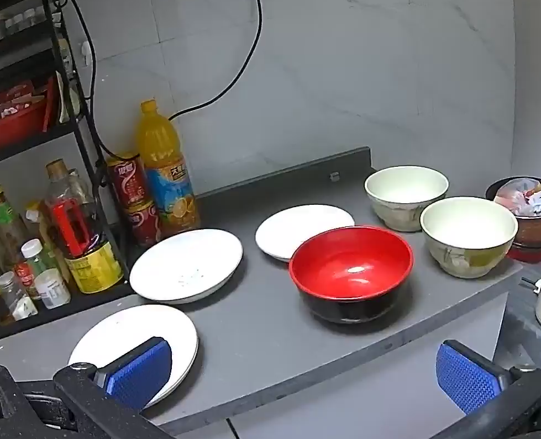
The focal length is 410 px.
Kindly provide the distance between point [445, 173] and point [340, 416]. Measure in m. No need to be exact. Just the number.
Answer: 0.76
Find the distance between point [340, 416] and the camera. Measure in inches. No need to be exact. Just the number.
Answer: 21
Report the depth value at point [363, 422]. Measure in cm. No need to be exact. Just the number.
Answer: 56
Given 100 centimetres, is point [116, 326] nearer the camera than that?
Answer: Yes.
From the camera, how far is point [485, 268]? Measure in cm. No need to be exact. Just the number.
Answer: 52
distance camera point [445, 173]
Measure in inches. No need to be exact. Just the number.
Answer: 41
